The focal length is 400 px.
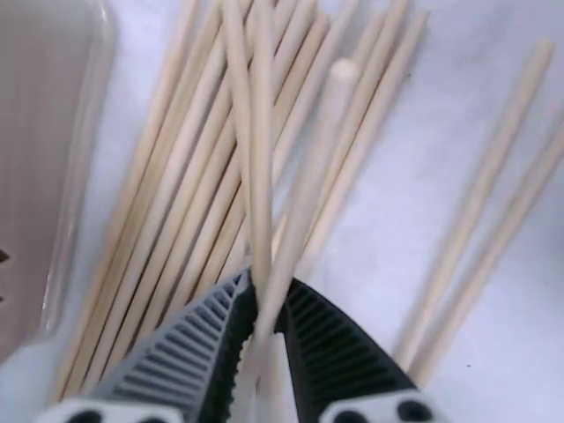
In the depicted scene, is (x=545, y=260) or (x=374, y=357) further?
(x=545, y=260)

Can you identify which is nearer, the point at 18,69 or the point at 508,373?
the point at 18,69

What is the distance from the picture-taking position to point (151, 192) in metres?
0.14

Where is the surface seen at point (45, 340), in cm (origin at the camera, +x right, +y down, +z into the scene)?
(-10.1, 5.4, 17.0)

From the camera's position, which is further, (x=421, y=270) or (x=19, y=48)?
(x=421, y=270)

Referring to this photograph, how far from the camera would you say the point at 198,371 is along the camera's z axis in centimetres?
8.6

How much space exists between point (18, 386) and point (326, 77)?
0.622 ft

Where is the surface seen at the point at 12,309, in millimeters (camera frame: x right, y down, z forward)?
(-92, 33, 136)

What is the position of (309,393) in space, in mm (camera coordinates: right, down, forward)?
(6, 38, 85)

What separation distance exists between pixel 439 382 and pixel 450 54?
12.0 cm

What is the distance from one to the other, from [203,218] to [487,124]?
10.2cm

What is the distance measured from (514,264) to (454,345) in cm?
3.7

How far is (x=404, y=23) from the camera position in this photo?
125 millimetres

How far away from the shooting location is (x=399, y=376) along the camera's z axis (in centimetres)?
8.3

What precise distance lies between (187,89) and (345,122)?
2.10 inches

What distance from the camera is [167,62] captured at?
12.8 cm

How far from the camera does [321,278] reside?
15.0 centimetres

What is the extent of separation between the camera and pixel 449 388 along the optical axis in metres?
0.15

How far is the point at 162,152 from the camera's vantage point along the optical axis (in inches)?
5.48

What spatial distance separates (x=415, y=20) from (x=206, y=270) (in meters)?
0.11

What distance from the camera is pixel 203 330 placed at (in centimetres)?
9.8
